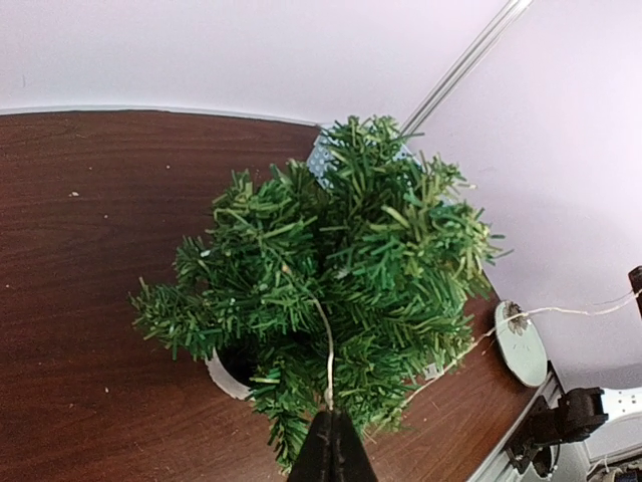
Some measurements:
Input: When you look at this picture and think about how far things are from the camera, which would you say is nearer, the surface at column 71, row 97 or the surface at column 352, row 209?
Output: the surface at column 352, row 209
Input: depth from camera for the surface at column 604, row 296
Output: about 56.1 cm
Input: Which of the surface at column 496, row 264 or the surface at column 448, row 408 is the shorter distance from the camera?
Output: the surface at column 448, row 408
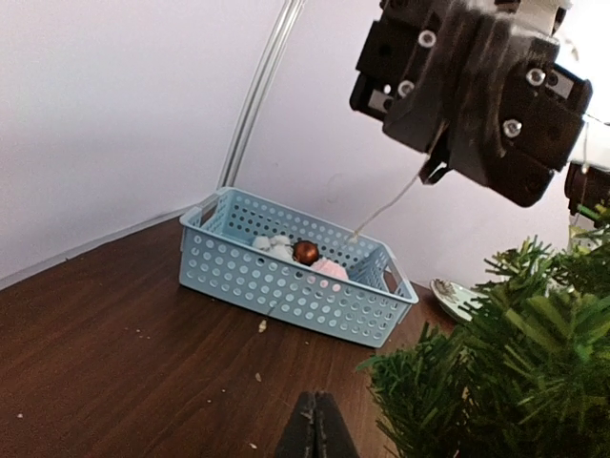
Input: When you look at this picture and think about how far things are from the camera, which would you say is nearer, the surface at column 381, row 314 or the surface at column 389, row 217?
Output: the surface at column 381, row 314
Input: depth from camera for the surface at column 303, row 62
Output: about 67.2 cm
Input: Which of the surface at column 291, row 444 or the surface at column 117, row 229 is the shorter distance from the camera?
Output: the surface at column 291, row 444
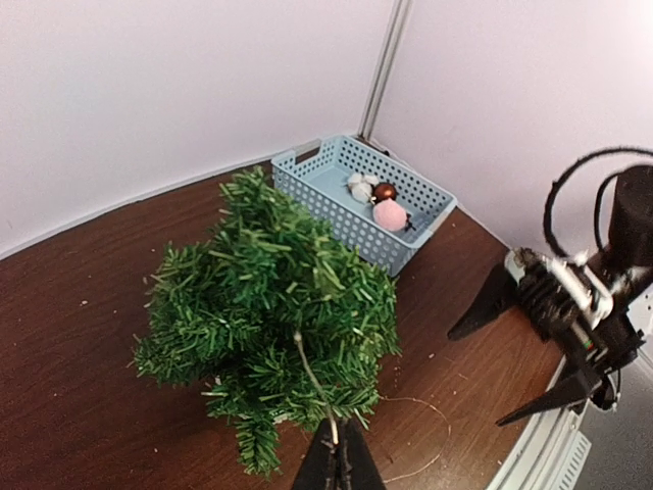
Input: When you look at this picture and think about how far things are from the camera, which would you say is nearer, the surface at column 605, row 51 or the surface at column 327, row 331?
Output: the surface at column 327, row 331
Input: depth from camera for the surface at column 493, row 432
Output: about 39.6 cm
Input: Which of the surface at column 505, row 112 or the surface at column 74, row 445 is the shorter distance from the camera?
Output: the surface at column 74, row 445
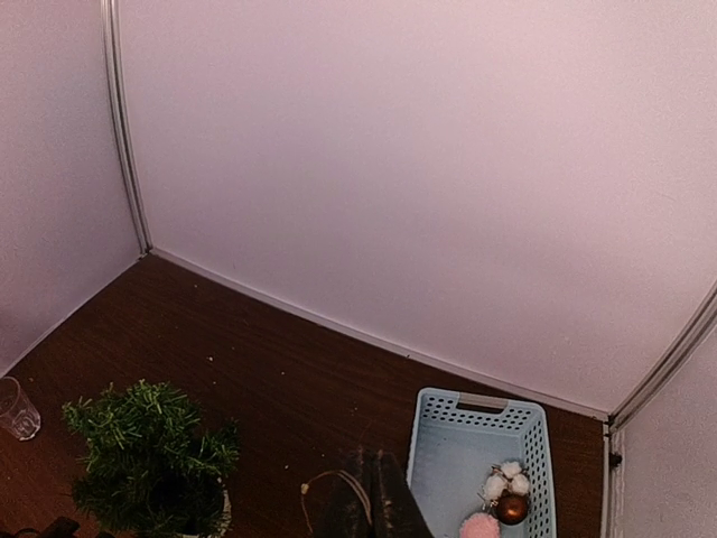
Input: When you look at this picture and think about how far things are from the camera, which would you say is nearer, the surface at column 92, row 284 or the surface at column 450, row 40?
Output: the surface at column 450, row 40
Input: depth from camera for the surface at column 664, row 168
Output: about 38.5 cm
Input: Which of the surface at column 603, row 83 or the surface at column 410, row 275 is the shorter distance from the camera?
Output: the surface at column 603, row 83
